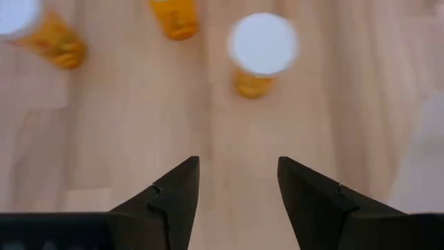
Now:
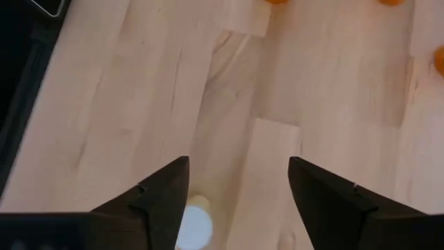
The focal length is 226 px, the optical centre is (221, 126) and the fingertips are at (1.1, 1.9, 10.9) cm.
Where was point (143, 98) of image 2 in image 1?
out of view
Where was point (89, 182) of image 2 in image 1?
out of view
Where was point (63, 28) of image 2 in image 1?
out of view
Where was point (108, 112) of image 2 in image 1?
out of view
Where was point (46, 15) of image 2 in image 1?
out of view
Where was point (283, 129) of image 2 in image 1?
[96, 193]
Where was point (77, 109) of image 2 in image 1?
out of view
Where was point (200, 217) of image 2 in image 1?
out of view
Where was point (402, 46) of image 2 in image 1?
[200, 73]
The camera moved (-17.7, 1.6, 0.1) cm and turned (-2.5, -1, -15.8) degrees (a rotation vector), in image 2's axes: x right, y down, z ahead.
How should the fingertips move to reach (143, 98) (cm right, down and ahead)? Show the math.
In image 1: out of view, so can't triangulate
Depth by eye ~ 20.6 cm
Right of the camera = (x - centre x) * depth / focal length = (143 - 221) * 20.6 / 226 = -7.1 cm
Down from the camera = (y - centre y) * depth / focal length = (98 - 126) * 20.6 / 226 = -2.6 cm
From the fingertips = (right, down, depth) - fingertips = (-7.1, -2.6, 20.6) - (1.1, 1.9, 10.9) = (-8.2, -4.5, 9.7) cm
Would the fingertips close on that exact spot? no
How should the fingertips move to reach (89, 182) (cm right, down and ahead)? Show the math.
In image 1: out of view, so can't triangulate
Depth by eye ~ 19.5 cm
Right of the camera ~ -11.6 cm
Down from the camera ~ 4.9 cm
From the fingertips = (right, down, depth) - fingertips = (-11.6, 4.9, 19.5) - (1.1, 1.9, 10.9) = (-12.7, 3.0, 8.6) cm
Would the fingertips close on that exact spot? no
